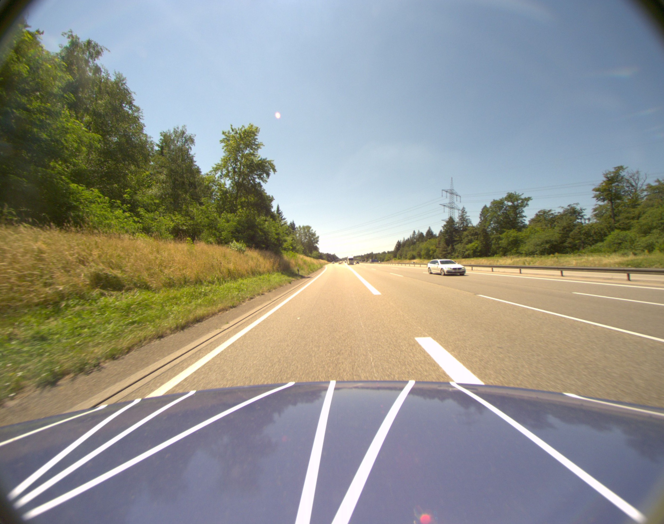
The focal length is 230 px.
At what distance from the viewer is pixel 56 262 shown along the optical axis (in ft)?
18.4

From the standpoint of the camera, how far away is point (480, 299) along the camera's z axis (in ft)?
29.9

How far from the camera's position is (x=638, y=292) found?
32.4ft

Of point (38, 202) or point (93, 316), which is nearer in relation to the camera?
point (93, 316)

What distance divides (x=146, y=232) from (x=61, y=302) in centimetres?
1110

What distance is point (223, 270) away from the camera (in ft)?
39.2

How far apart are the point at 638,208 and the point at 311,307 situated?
83600mm

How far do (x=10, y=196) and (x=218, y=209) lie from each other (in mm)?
20161

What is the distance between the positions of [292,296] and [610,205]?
93263 mm

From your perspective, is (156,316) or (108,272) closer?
(156,316)

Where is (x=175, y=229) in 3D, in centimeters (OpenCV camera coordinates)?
(-1327, -295, 1966)

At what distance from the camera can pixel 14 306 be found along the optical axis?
13.9ft

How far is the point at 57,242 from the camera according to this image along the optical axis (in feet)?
20.2

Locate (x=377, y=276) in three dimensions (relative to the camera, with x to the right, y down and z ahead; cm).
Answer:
(430, 119, 2243)

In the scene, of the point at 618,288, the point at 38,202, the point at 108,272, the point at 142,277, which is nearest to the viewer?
the point at 108,272

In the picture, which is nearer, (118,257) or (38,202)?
(118,257)

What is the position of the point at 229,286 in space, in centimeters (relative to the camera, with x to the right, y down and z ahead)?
(-483, 103, 1088)

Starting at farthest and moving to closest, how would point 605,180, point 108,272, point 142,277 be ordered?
point 605,180
point 142,277
point 108,272

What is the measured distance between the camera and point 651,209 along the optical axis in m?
51.1

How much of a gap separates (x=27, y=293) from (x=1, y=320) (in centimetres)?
60

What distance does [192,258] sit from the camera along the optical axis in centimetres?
1095

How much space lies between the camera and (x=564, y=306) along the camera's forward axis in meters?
7.65

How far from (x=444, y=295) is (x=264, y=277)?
11.2 meters
